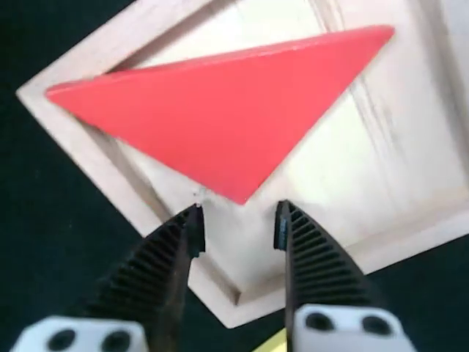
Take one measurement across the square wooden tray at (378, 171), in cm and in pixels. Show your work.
Real span: about 12.3 cm
Edges: (106, 195), (460, 53)
Span in pixels = sqrt((460 - 106)^2 + (195 - 53)^2) = 381 px
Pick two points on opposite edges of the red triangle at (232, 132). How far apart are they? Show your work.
Real span: about 5.1 cm
Edges: (218, 55), (245, 200)
Span in pixels = sqrt((245 - 218)^2 + (200 - 55)^2) = 147 px
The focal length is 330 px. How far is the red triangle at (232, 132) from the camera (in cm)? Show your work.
Distance = focal length * real span / span in pixels = 330 * 5.1 / 147 = 11.4 cm
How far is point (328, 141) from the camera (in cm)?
11.5
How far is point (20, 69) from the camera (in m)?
0.105
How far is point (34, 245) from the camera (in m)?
0.135
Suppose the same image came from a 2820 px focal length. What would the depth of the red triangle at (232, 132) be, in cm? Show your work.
Distance = focal length * real span / span in pixels = 2820 * 5.1 / 147 = 97.8 cm
